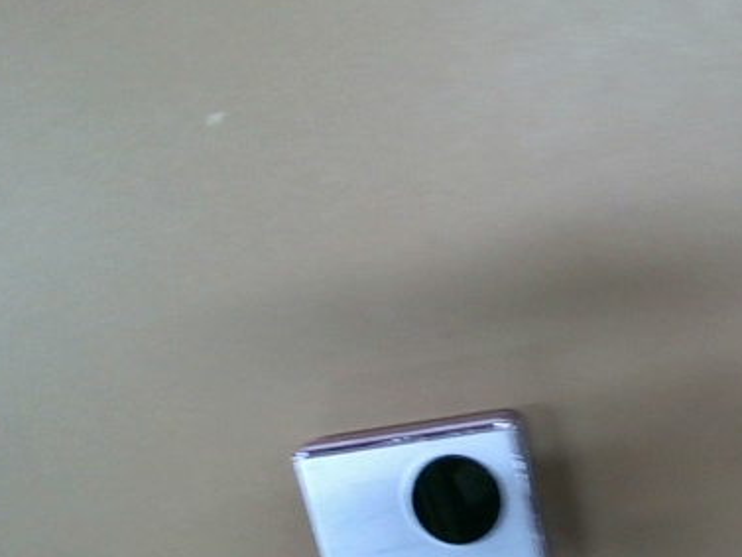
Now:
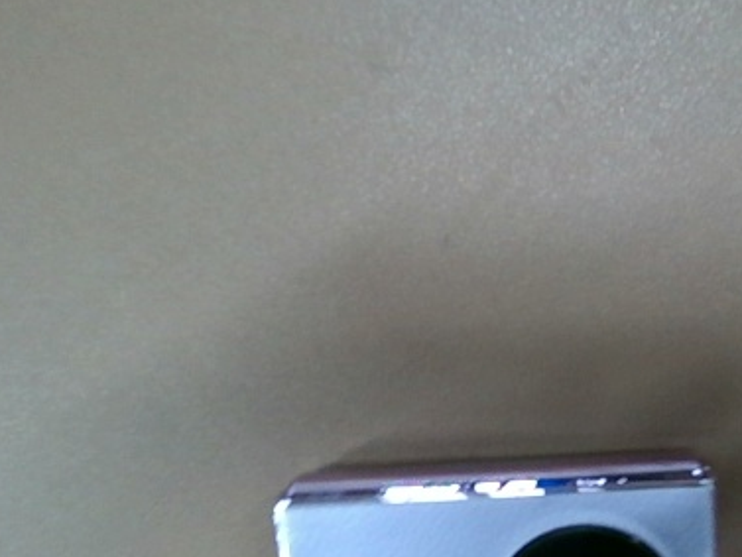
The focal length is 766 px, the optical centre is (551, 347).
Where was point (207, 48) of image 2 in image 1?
[342, 205]
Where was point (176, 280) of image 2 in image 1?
[294, 317]
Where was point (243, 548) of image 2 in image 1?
[294, 463]
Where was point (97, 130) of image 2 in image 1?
[272, 230]
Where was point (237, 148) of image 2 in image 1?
[344, 260]
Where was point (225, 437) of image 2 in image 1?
[299, 404]
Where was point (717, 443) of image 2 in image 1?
[557, 479]
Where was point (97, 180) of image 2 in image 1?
[265, 255]
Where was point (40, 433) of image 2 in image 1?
[200, 375]
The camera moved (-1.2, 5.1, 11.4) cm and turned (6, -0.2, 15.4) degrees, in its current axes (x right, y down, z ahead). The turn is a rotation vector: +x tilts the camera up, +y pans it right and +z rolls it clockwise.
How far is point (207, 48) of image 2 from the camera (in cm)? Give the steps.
Match in image 1: (342, 205)
Lens distortion: small
Corrected for the turn = (342, 205) rotated by (-6, 0.2, -15.4) degrees = (328, 345)
Parallax in y = 345 - 48 = 297 px
Pixels from centre = 345 - 347 = -2 px
Depth = (focal length * move down - pixels from centre * move ahead) / parallax = (766 * 5.1 - (-2) * 11.4) / 297 = (3906.6 - (-22.8)) / 297 = 3929.4 / 297 = 13.2 cm
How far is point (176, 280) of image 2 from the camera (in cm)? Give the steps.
Match in image 1: (294, 317)
Lens distortion: small
Corrected for the turn = (294, 317) rotated by (-6, 0.2, -15.4) degrees = (307, 466)
Parallax in y = 466 - 280 = 186 px
Pixels from centre = 466 - 347 = 119 px
Depth = (focal length * move down - pixels from centre * move ahead) / parallax = (766 * 5.1 - 119 * 11.4) / 186 = (3906.6 - 1356.6) / 186 = 2550 / 186 = 13.7 cm
